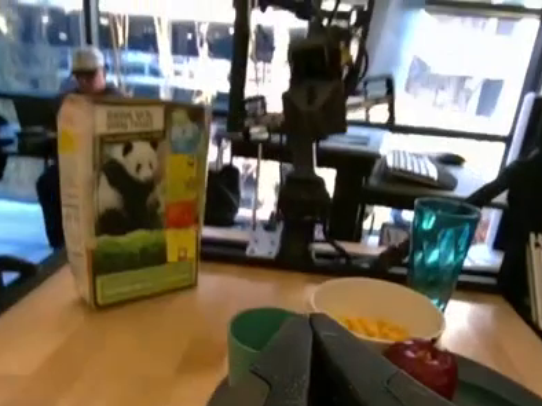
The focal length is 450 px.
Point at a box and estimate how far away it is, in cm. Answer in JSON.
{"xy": [132, 142], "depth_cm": 55.1}
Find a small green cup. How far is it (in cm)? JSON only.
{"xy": [255, 325], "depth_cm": 42.1}
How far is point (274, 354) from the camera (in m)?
0.081
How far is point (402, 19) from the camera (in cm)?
315.2
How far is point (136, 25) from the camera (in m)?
3.304
